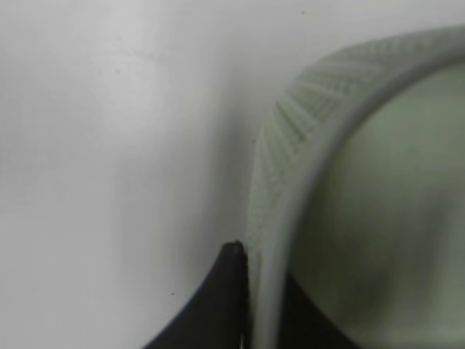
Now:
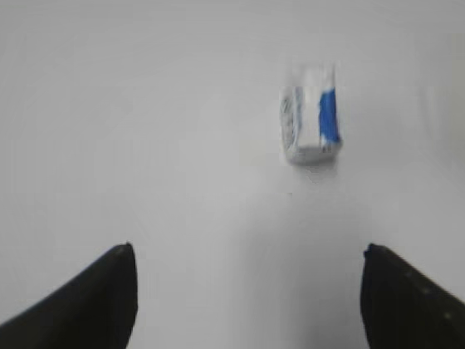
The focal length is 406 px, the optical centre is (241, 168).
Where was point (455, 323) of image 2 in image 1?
on the gripper
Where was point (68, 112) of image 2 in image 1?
out of view
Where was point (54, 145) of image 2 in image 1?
out of view
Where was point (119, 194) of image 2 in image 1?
out of view
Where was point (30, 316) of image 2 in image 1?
on the gripper
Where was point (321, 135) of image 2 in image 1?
out of view
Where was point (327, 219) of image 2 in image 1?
out of view
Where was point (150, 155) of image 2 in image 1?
out of view
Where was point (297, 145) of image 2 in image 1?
out of view
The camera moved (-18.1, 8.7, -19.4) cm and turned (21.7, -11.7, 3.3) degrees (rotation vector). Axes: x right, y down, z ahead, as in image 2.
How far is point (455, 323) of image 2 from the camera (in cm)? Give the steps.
Match in image 1: it moves with the camera, so can't triangulate
Depth by eye ≈ 7.8 cm
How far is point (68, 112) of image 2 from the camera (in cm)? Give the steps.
Match in image 1: out of view, so can't triangulate
Depth by eye ≈ 42.7 cm
